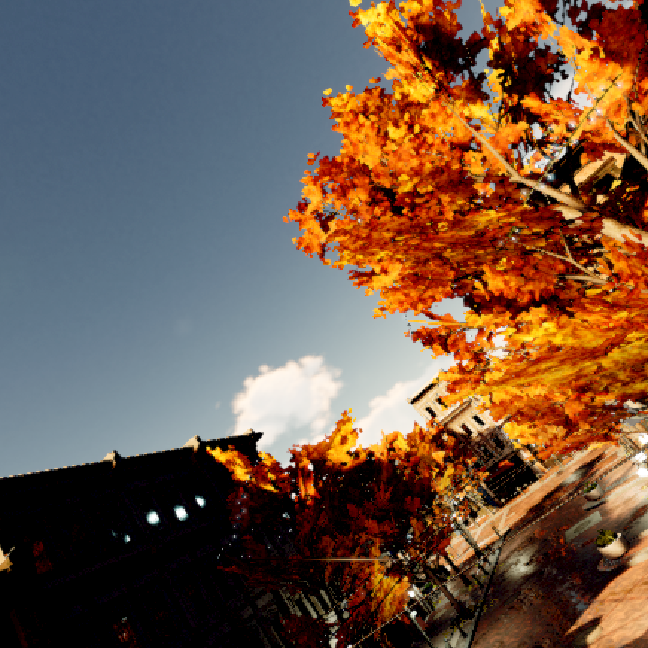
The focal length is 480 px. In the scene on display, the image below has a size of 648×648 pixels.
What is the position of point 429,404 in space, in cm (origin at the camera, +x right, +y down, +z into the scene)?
(1177, 925, 5442)

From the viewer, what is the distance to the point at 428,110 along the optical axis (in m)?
5.81

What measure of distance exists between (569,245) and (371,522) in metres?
20.9

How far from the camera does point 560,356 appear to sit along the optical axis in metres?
4.38

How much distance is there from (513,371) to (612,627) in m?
14.3

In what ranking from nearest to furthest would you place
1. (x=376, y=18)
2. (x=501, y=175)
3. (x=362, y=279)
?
(x=501, y=175), (x=376, y=18), (x=362, y=279)

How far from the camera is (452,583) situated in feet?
107

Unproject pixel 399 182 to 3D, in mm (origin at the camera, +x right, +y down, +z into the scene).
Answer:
(778, -1468, 5212)

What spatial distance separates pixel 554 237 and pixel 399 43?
9.61 feet

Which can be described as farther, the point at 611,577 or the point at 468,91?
the point at 611,577

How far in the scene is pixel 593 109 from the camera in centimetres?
457

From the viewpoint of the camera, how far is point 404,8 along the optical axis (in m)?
5.70

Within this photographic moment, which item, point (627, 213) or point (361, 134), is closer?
point (361, 134)

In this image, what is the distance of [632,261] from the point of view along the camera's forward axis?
11.9ft

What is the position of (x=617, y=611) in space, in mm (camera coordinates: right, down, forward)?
(8838, 8752, 14628)

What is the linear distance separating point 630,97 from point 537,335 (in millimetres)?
2391

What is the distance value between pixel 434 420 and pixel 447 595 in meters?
26.3

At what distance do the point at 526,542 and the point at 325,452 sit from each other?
18.9 metres

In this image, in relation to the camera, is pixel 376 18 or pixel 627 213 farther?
pixel 627 213

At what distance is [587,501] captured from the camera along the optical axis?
93.9ft

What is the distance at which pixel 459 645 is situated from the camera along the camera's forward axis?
20.4 metres

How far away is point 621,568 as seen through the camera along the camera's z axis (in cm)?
1702

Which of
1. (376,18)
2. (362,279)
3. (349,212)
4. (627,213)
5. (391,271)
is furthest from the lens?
(349,212)
